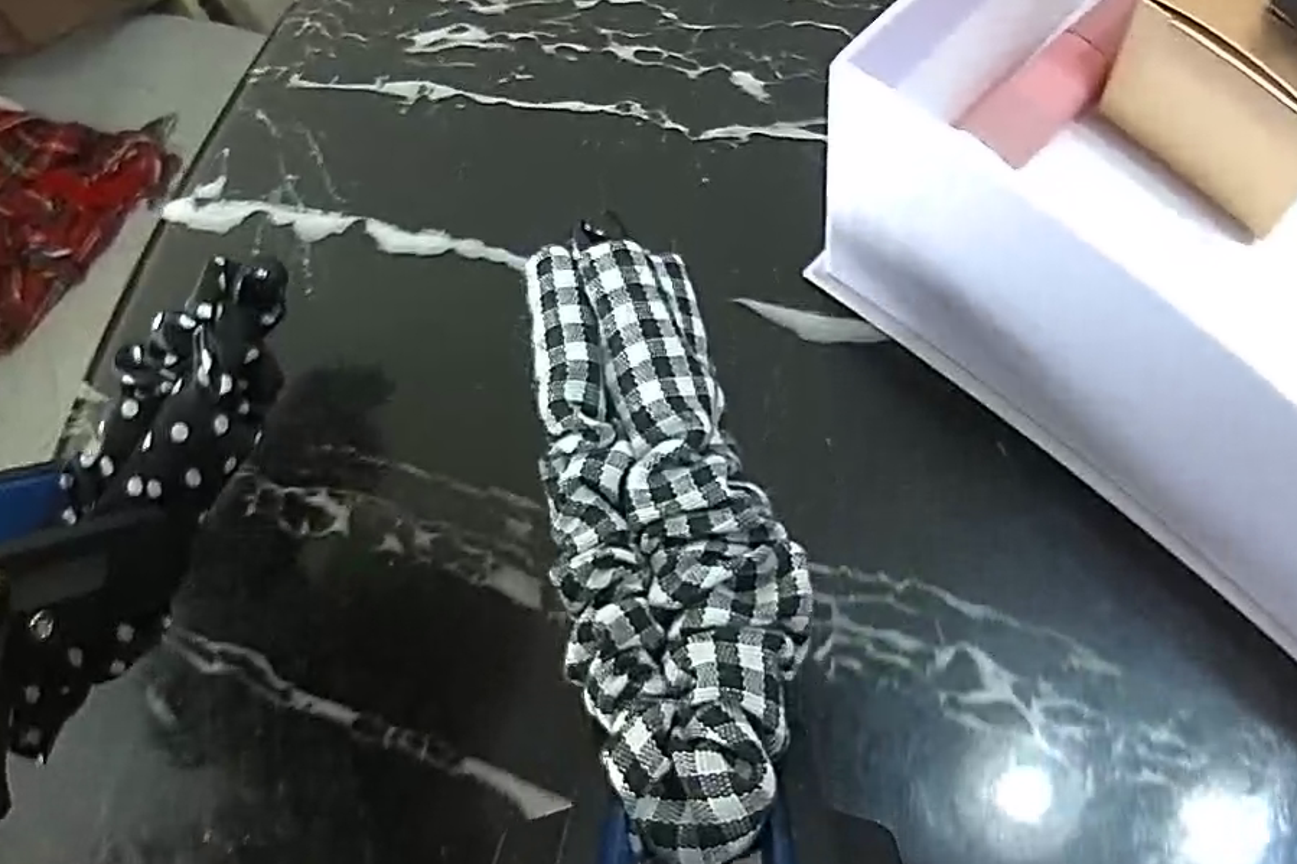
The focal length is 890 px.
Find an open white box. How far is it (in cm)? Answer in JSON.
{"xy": [905, 178], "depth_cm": 11.4}
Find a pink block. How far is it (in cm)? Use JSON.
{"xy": [1042, 98], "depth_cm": 15.1}
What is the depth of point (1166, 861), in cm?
12.7
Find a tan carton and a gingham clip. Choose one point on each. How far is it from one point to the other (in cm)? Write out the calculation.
Tan carton: at (1222, 91), depth ≈ 12.7 cm
Gingham clip: at (667, 538), depth ≈ 11.4 cm
Gap in the image plane ≈ 12.6 cm
Depth gap = 12.7 − 11.4 = 1.3 cm
Distance = √(gap in the image plane² + depth gap²) = √(12.6² + 1.3²) = 12.7 cm
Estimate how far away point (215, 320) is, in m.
0.133
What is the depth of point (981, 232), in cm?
11.2
